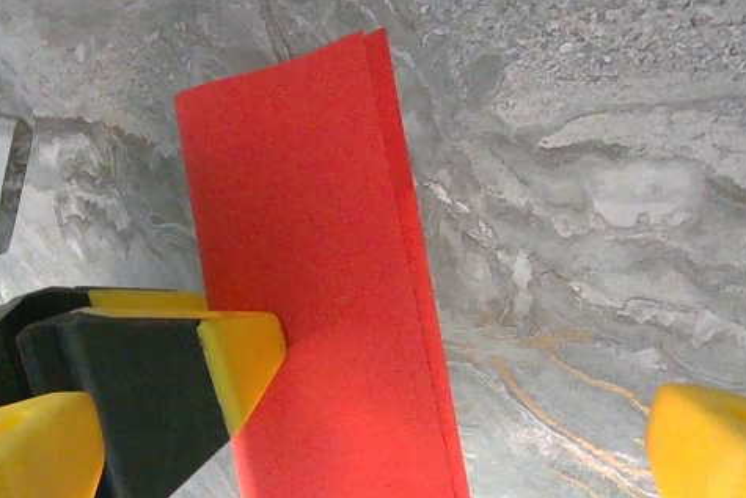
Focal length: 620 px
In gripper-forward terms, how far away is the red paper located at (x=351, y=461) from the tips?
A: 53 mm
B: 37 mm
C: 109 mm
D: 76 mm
D
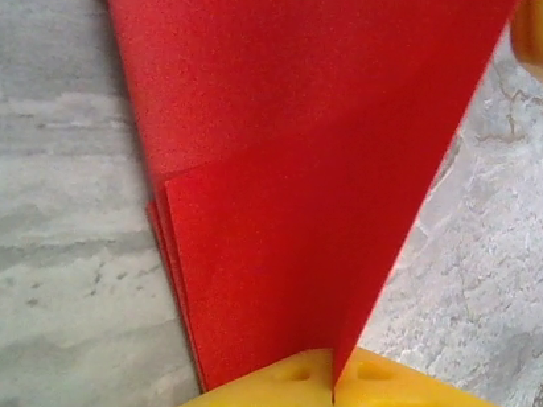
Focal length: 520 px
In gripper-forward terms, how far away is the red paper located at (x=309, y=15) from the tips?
16 mm
